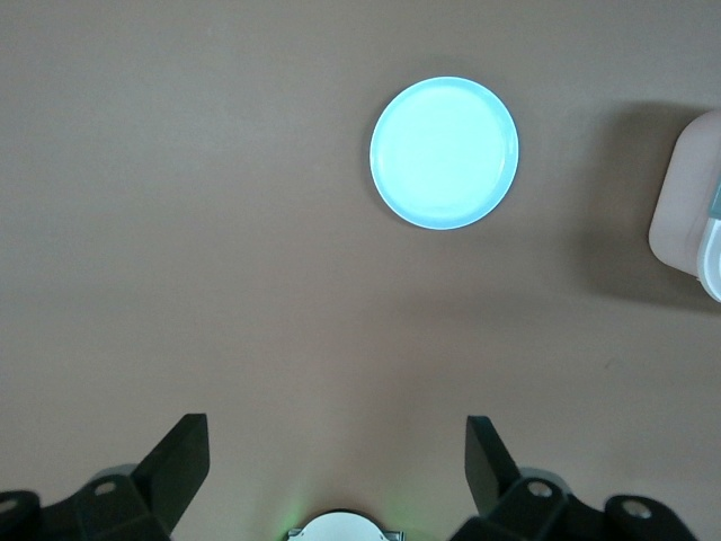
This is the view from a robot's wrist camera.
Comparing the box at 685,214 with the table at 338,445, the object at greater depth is the table.
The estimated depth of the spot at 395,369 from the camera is 63.4 cm.
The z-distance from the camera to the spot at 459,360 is 62.9 cm.
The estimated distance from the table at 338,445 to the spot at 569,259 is 43.1 cm.
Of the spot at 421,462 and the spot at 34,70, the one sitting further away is the spot at 421,462.
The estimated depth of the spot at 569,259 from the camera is 59.2 cm.
